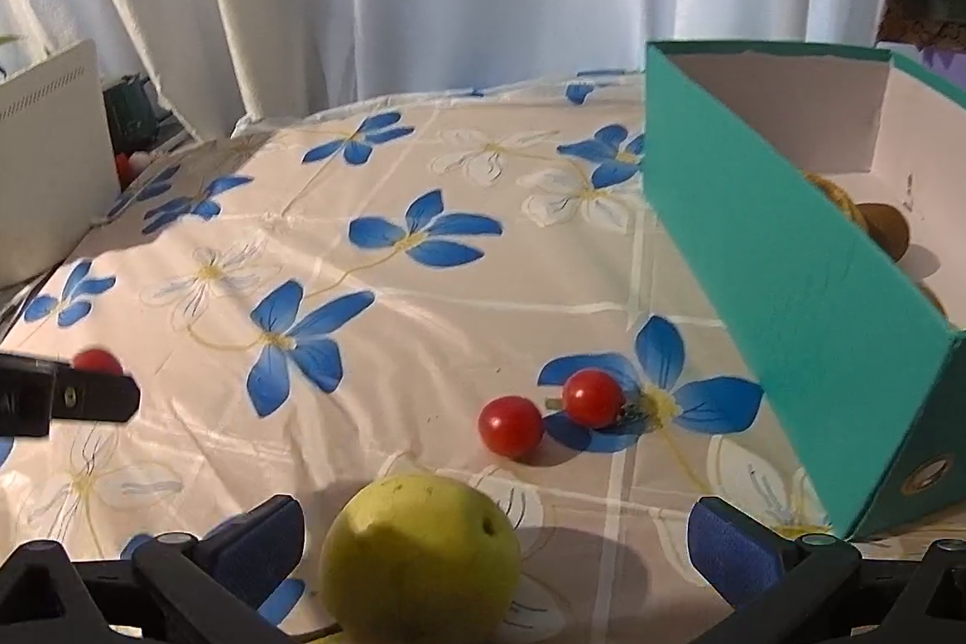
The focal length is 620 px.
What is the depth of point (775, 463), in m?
0.245
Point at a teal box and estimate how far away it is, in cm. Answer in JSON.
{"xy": [905, 408], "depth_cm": 16.4}
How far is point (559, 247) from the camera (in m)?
0.377
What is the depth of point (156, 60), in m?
0.562
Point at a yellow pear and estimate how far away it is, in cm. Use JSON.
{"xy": [423, 557], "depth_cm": 17.3}
